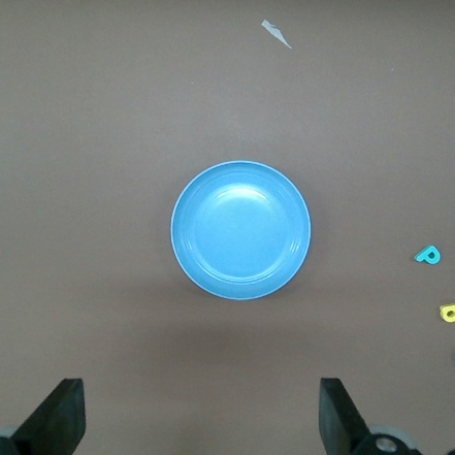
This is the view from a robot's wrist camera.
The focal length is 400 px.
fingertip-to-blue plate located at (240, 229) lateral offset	Right 3 cm
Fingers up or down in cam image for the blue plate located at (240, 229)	Up
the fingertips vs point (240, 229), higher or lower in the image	Lower
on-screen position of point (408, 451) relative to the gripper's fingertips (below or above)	Below
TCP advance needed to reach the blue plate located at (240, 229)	42 cm
